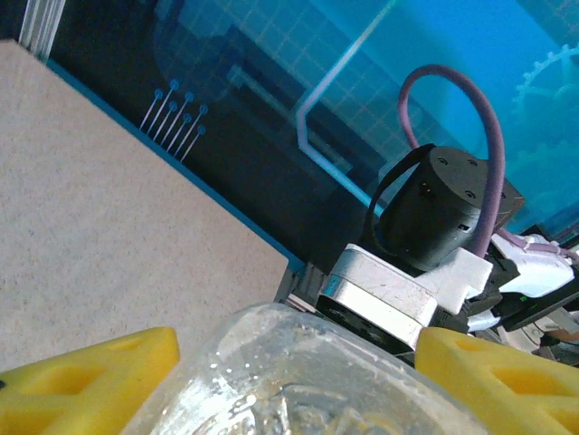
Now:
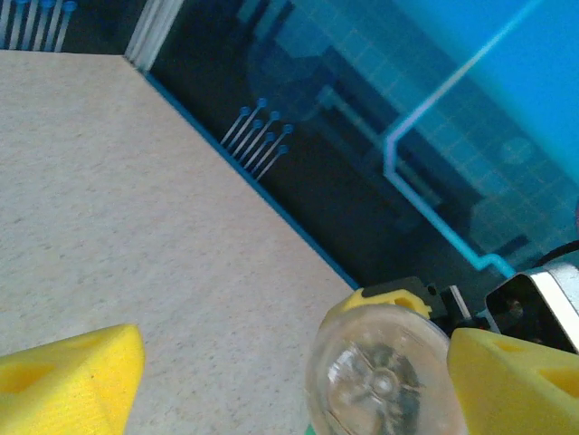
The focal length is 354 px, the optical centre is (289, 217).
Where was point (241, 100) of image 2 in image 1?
[153, 83]
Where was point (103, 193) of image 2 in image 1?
[13, 196]
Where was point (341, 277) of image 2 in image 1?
[272, 245]
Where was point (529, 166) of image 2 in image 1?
[422, 130]
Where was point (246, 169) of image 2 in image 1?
[168, 152]
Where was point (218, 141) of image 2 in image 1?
[136, 127]
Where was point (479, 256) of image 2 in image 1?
hidden
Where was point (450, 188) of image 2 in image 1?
[358, 154]
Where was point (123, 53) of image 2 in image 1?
[16, 38]
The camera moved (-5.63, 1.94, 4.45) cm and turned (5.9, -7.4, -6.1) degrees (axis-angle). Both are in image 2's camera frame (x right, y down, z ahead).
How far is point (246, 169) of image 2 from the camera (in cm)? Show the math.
Same point in image 1: (168, 152)
Lens distortion: small
Corrected for the turn = (168, 152) rotated by (-5.9, 7.4, 6.1) degrees = (224, 181)
Disparity in x = 224 − 246 = -22 px
Pixels from centre = 224 − 289 = -65 px
Depth = (focal length × move right − pixels from centre × move ahead) ÷ disparity = (354 × (-5.63) − (-65) × 4.45) ÷ (-22) = (-1993.02 − (-289.25)) ÷ (-22) = -1703.77 ÷ (-22) = 77.4 cm
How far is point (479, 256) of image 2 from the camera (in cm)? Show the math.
Same point in image 1: hidden, so can't triangulate
Depth by eye ≈ 63.9 cm
